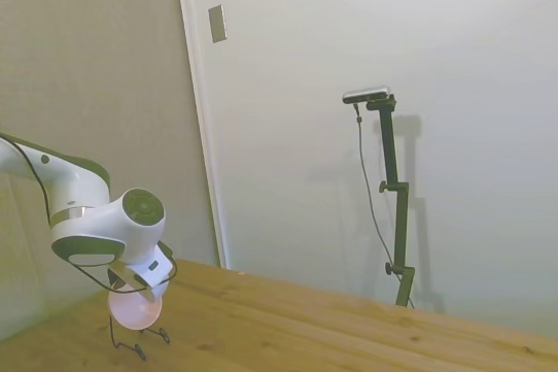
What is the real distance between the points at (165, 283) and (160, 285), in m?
0.015
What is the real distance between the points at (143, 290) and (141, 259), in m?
0.102
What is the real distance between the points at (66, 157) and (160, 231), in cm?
19.1
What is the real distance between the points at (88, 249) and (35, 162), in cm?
15.1
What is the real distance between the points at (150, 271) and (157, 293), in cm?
5.3
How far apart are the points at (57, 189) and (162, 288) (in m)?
0.267
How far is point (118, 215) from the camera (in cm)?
61.7
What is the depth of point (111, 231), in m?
0.624
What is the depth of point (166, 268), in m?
0.764
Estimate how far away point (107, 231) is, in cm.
62.2
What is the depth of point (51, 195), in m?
0.650
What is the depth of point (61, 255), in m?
0.621
